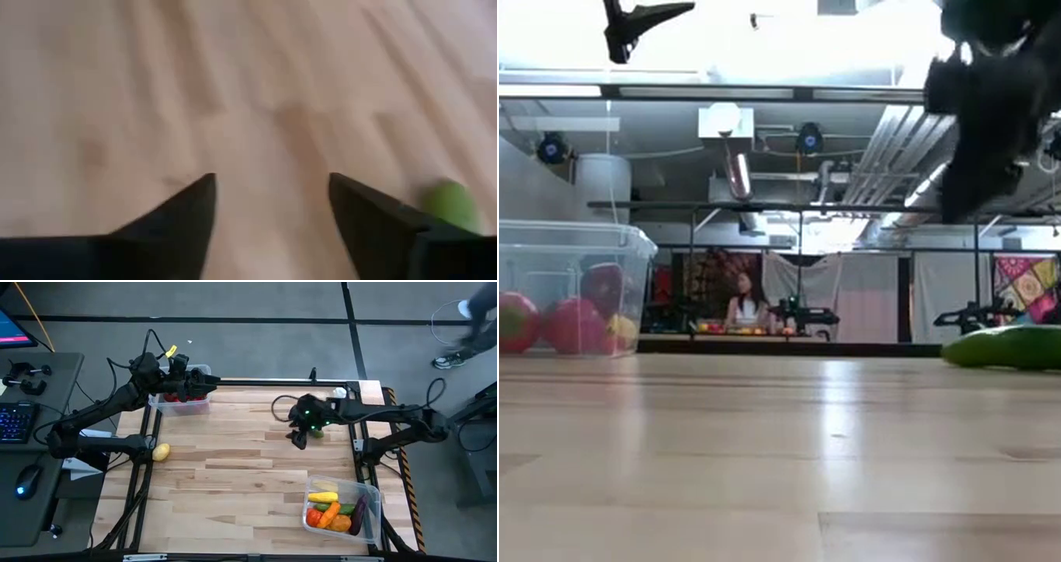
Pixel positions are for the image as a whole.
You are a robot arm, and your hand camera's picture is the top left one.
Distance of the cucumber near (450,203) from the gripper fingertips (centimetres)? 18.7
